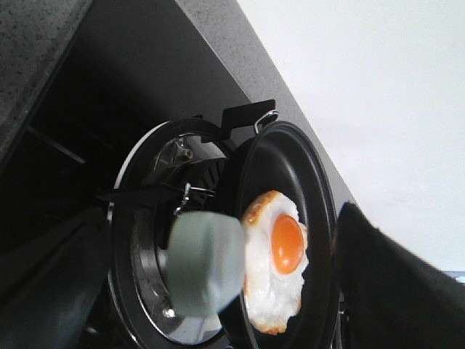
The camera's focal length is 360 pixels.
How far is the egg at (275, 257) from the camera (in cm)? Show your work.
Actual size ≈ 9.3 cm
Edges: (273, 190), (278, 332)
Size in the image = √((278 − 273)² + (332 − 190)²) = 142 px
Depth = focal length × actual size / size in the image = 360 × 9.3 / 142 = 23.6 cm
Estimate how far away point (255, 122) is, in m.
0.270
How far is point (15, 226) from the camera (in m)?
0.172
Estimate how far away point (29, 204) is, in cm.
17.9
